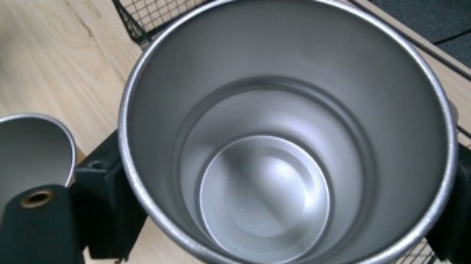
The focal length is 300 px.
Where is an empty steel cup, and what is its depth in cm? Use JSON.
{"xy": [289, 134], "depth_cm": 12.2}
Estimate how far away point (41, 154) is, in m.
0.235
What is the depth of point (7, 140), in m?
0.212
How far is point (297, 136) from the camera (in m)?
0.121
